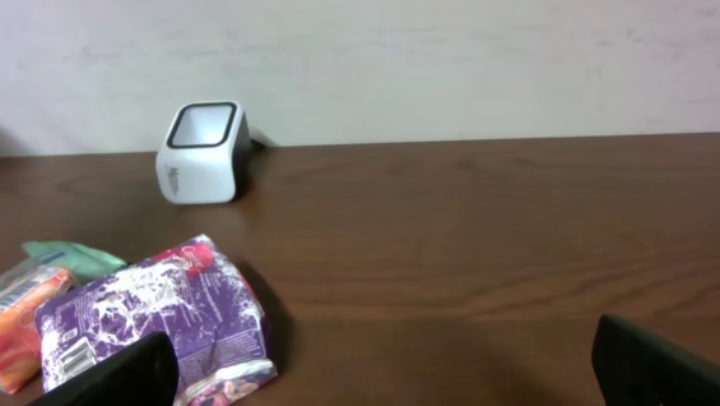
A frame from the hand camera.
<question>Who is nearer to the camera, the scanner at 203,151 or the purple bag at 156,321?</question>
<answer>the purple bag</answer>
<question>Who is nearer to the camera, the surface at 654,305 or the surface at 317,267?</question>
<answer>the surface at 654,305</answer>
<question>Who is nearer to the camera, the surface at 667,363 or the surface at 506,379?</question>
<answer>the surface at 667,363</answer>
<question>Who is nearer to the camera, the surface at 194,284 or the surface at 393,125?</question>
<answer>the surface at 194,284</answer>
<question>How long would a straight line from the surface at 441,318 to the scanner at 203,151 be, in mm?</question>
<answer>309 millimeters</answer>
<question>Looking at this photo, what's the depth of the surface at 441,318, in mm?</question>
<answer>302 millimeters</answer>
<question>I'd like to know the distance between the purple bag at 156,321 and the surface at 317,267. (Unit: mm)</question>
<answer>149 millimeters</answer>
